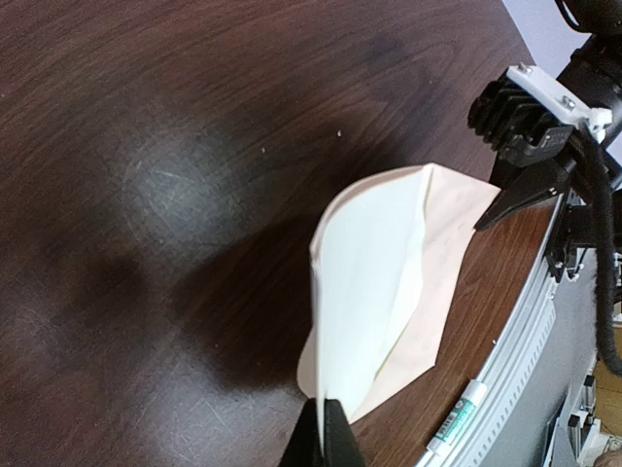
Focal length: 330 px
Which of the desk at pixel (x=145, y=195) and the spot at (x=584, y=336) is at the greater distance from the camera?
the spot at (x=584, y=336)
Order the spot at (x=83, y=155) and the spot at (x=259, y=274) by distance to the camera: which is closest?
the spot at (x=83, y=155)
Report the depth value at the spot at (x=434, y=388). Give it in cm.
roughly 26.1 cm
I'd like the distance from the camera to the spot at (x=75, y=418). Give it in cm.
roughly 12.5 cm
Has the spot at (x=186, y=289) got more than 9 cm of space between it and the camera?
yes
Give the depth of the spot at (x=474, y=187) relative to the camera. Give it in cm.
roughly 17.3 cm
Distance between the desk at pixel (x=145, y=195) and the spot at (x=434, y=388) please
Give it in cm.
roughly 27.0 cm
